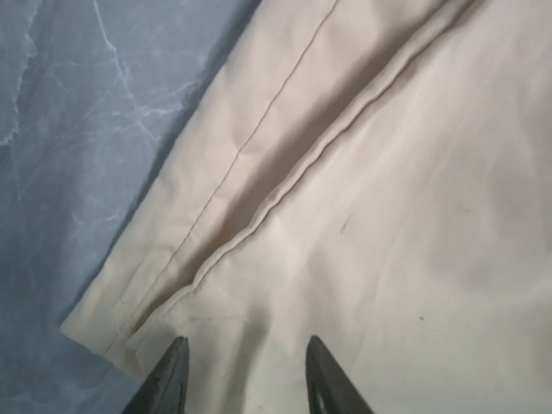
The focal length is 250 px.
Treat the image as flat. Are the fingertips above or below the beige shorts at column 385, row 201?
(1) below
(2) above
1

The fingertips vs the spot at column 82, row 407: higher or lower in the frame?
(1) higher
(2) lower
1

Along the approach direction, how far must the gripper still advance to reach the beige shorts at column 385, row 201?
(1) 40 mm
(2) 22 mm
1

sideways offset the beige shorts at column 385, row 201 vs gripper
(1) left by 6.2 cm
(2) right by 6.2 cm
2

